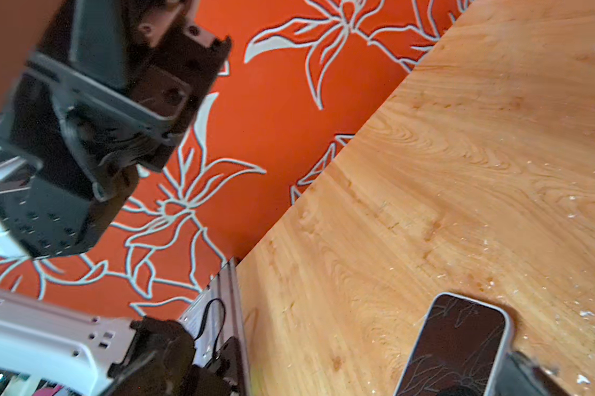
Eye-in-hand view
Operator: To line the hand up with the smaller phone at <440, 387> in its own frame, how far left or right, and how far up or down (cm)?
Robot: It's 8.8 cm to the right and 18.6 cm down.
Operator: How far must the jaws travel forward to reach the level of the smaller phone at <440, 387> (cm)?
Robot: Approximately 11.6 cm.
